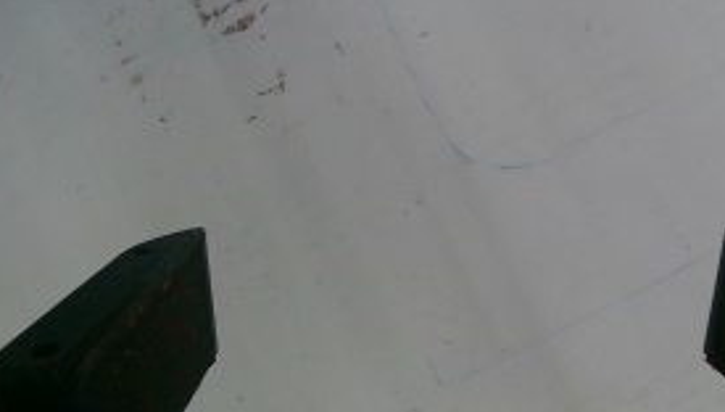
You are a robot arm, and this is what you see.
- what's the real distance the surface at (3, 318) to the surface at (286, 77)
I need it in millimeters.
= 172
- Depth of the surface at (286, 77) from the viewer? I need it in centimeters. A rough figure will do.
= 27
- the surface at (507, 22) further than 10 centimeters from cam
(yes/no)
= Yes.
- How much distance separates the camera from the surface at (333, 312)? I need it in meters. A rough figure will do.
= 0.26
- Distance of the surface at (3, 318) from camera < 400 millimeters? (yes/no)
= Yes.
